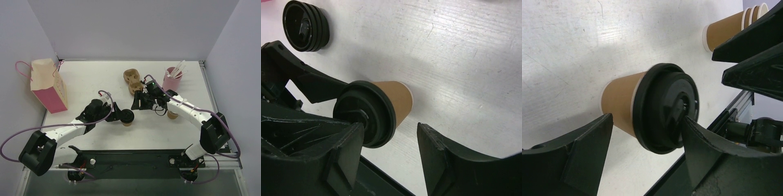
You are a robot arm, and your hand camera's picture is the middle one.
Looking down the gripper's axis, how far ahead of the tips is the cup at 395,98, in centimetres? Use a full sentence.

Measured along the approach axis, the fingertips are short of the cup at 395,98 by 4.9 centimetres.

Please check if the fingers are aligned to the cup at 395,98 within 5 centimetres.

Yes

